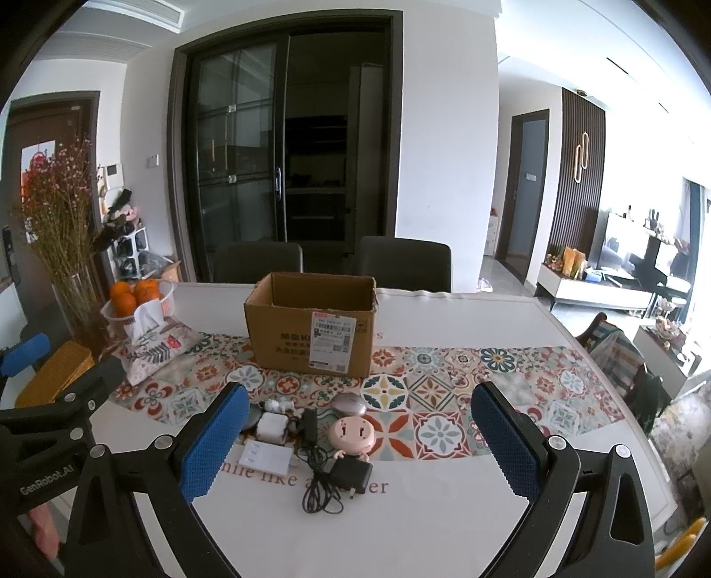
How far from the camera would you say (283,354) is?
50.7 cm

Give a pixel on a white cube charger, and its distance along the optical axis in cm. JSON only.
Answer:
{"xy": [272, 426], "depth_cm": 38.0}

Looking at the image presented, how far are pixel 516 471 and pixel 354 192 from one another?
1832mm

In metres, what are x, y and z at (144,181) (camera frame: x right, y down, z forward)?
(-1.601, -0.930, 1.414)

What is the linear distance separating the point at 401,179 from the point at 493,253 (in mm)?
2797

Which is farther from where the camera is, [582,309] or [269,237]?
[582,309]

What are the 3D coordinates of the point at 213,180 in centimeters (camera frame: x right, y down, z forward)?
(-101.2, -87.1, 155.6)

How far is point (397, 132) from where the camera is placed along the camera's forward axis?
1312 mm

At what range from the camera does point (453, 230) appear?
1.591m

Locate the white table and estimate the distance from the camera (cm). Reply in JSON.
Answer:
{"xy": [445, 511], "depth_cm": 28.3}

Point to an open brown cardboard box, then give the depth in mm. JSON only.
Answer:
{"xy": [311, 325], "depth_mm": 467}

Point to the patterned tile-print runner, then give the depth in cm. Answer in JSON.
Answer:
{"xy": [445, 399], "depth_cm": 47.3}

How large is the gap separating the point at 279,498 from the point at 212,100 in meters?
2.104

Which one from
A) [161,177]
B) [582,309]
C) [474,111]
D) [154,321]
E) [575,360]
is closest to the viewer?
[154,321]

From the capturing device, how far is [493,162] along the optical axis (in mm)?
1355

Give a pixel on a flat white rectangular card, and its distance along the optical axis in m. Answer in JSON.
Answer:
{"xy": [265, 458], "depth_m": 0.339}

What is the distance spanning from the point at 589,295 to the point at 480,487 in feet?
9.371

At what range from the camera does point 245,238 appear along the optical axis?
5.827ft

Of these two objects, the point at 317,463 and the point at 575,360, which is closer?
the point at 317,463

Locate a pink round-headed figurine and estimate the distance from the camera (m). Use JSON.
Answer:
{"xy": [352, 435], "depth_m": 0.366}

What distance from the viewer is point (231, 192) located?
1.610m

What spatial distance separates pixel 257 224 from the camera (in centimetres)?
172.0

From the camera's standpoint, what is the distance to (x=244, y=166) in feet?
4.983
